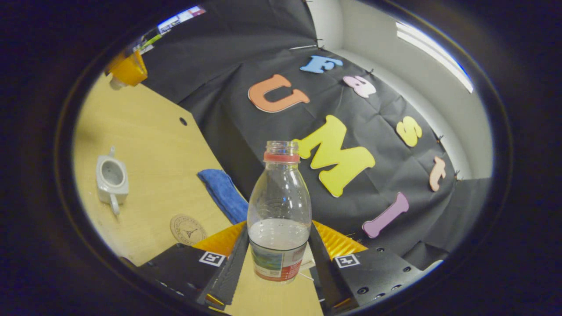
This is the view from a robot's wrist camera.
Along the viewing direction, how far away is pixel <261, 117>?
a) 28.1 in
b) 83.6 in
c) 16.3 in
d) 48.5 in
a
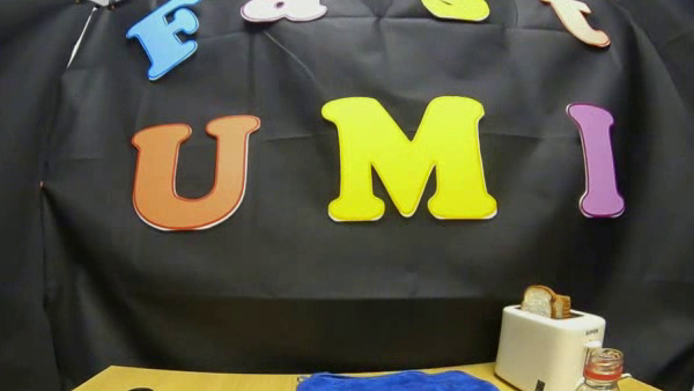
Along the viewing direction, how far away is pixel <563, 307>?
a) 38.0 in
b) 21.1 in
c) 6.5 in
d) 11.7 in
b
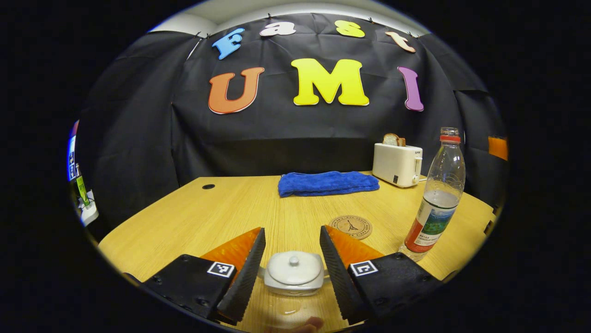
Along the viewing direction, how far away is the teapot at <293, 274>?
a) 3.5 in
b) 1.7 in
a
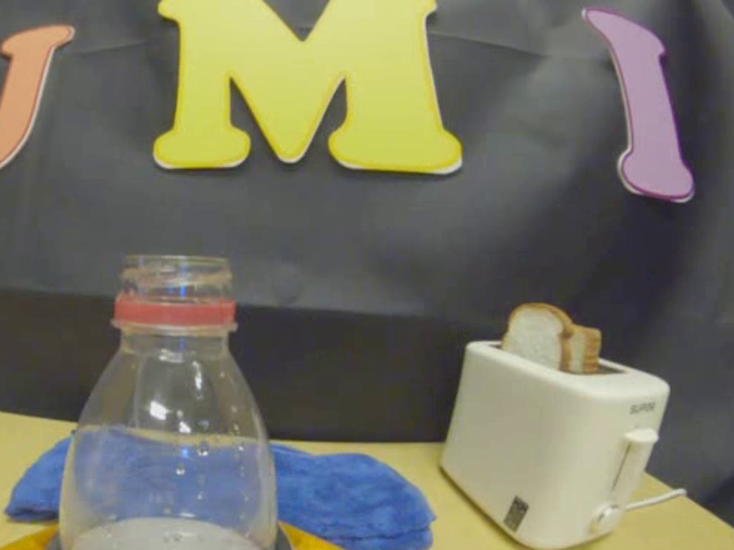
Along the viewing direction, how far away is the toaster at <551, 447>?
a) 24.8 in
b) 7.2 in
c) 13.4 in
c
